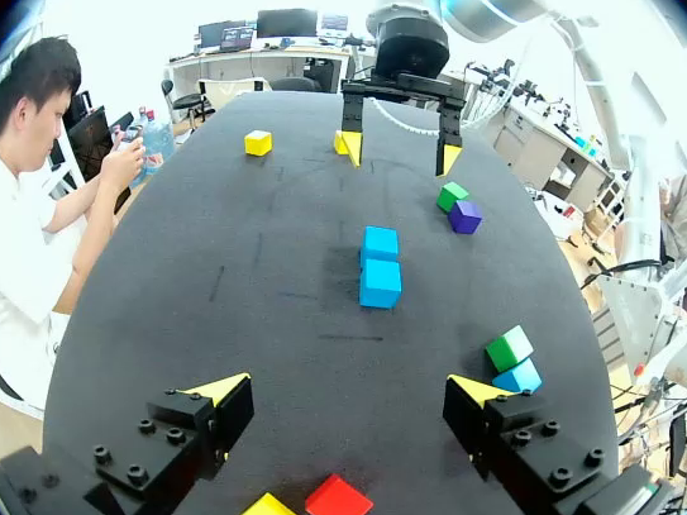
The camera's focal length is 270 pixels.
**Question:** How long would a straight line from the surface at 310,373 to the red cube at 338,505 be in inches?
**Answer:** 4.1

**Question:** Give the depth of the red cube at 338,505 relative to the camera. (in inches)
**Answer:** 4.2

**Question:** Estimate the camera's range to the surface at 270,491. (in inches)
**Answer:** 5.0

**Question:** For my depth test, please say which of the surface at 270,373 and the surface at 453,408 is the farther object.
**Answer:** surface at 270,373

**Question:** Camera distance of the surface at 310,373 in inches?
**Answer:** 7.5

